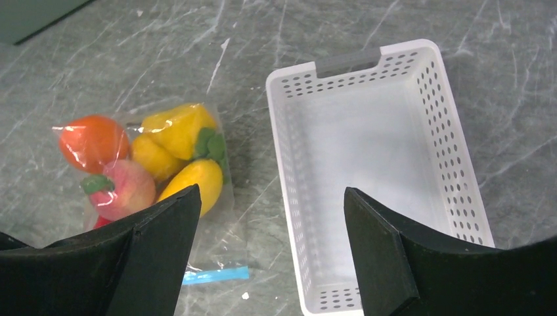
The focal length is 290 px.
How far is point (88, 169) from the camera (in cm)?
33.8
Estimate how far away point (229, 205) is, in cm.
42.4
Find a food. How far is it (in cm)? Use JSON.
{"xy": [93, 144], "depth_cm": 34.1}
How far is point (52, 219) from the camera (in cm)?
46.4
